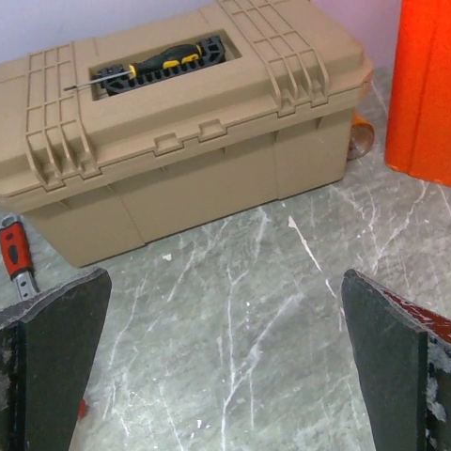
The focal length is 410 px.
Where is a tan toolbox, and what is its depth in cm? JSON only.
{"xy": [164, 132], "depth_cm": 42.5}
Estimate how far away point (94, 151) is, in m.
0.42
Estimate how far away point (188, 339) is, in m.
0.48
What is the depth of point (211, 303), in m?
0.51
